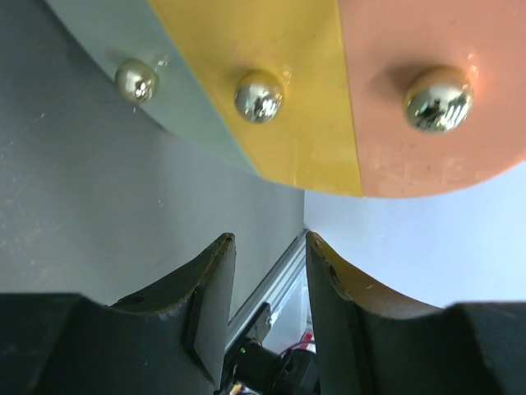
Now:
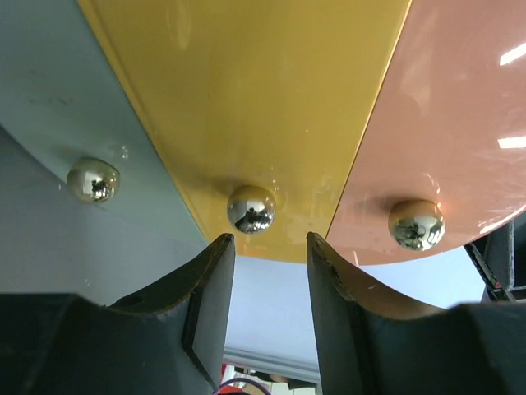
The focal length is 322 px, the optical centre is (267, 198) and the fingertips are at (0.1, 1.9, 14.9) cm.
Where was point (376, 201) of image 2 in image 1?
[389, 76]
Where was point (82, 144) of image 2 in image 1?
[126, 45]
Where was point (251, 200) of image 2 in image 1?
[254, 84]
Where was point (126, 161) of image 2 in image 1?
[165, 68]
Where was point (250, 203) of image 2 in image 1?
[253, 88]
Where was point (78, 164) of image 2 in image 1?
[123, 65]
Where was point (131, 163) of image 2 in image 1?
[168, 69]
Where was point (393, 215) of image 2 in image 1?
[407, 92]
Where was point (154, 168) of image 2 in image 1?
[181, 68]
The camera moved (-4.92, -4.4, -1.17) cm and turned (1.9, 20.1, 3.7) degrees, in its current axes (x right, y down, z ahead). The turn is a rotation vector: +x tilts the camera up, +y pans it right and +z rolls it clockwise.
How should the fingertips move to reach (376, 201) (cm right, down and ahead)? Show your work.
Match in image 1: (389, 76)
Lens distortion: small
Without the rotation = (389, 76) rotated by (-1.9, -20.1, -3.7) degrees = (263, 92)
Parallax in x = 263 - 376 = -113 px
Pixels from centre = 263 - 267 = -4 px
Depth = (focal length * move right - pixels from centre * move ahead) / parallax = (322 * (-4.92) - (-4) * (-1.17)) / (-113) = (-1584.24 - 4.68) / (-113) = -1588.92 / (-113) = 14.1 cm
Right of the camera = (x - centre x) * depth / focal length = (376 - 267) * 14.1 / 322 = 4.8 cm
Down from the camera = (y - centre y) * depth / focal length = (201 - 198) * 14.1 / 322 = 0.1 cm
From the fingertips = (right, down, depth) - fingertips = (4.8, 0.1, 14.1) - (0.1, 1.9, 14.9) = (4.7, -1.8, -0.8) cm
Is that point where the fingertips would close? maybe
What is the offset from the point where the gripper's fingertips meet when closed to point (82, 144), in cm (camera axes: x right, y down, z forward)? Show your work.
Match in image 1: (126, 45)
Lens distortion: small
Without the rotation = (126, 45) rotated by (-1.9, -20.1, -3.7) degrees = (-50, 35)
Parallax in x = -50 - 82 = -132 px
Pixels from centre = -50 - 267 = -317 px
Depth = (focal length * move right - pixels from centre * move ahead) / parallax = (322 * (-4.92) - (-317) * (-1.17)) / (-132) = (-1584.24 - 370.89) / (-132) = -1955.13 / (-132) = 14.8 cm
Right of the camera = (x - centre x) * depth / focal length = (82 - 267) * 14.8 / 322 = -8.5 cm
Down from the camera = (y - centre y) * depth / focal length = (144 - 198) * 14.8 / 322 = -2.5 cm
From the fingertips = (right, down, depth) - fingertips = (-8.5, -2.5, 14.8) - (0.1, 1.9, 14.9) = (-8.6, -4.4, -0.1) cm
Is that point where the fingertips would close? no
